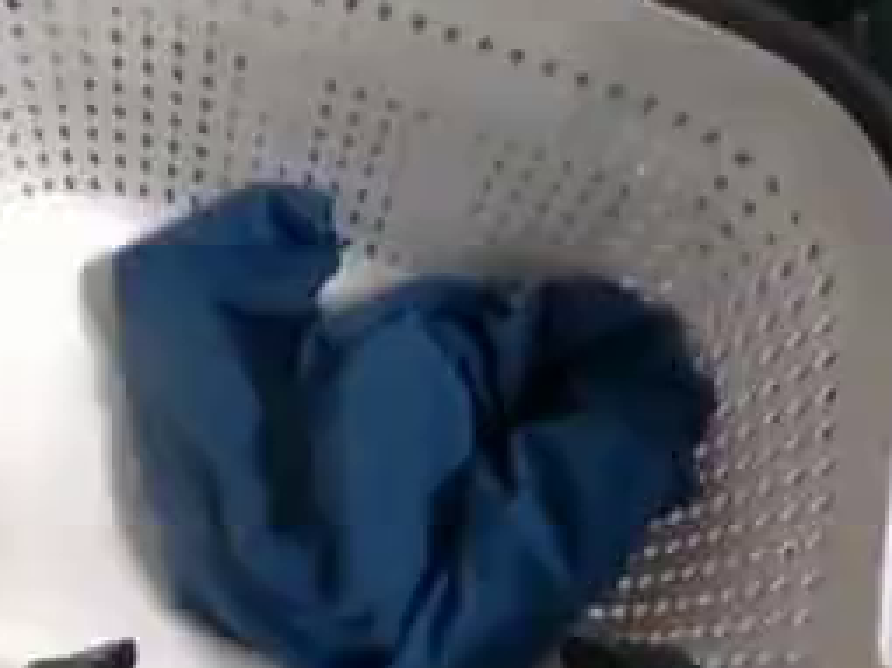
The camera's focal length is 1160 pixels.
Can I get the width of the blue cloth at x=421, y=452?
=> about 25.9 cm
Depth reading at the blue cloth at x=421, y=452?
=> about 46.9 cm
